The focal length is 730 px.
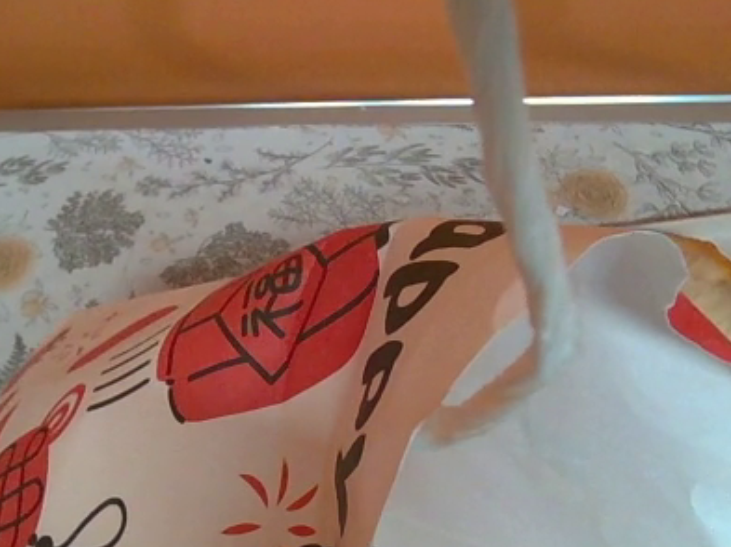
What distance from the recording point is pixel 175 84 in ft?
1.68

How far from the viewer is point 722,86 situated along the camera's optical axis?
519 millimetres

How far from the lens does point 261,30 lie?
0.48 meters

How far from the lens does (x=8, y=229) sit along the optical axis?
43.4 cm

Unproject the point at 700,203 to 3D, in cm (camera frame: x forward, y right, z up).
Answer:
(44.3, 19.7, 4.0)

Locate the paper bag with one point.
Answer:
(136, 501)

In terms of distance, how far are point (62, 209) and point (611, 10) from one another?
36.3 cm

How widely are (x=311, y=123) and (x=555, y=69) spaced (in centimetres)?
16.8

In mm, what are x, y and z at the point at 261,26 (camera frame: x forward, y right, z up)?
(479, -68, 159)

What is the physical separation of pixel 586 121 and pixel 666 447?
360 mm

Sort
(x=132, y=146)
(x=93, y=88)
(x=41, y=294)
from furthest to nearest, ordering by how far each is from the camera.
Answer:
1. (x=93, y=88)
2. (x=132, y=146)
3. (x=41, y=294)

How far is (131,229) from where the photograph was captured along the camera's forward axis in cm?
43.4

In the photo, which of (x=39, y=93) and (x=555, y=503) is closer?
(x=555, y=503)

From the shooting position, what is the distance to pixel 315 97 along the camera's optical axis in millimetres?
523

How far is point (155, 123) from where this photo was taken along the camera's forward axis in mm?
493

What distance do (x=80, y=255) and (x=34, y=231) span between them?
0.124ft

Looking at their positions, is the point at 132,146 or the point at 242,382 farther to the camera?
the point at 132,146

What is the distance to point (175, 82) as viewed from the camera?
1.679 feet
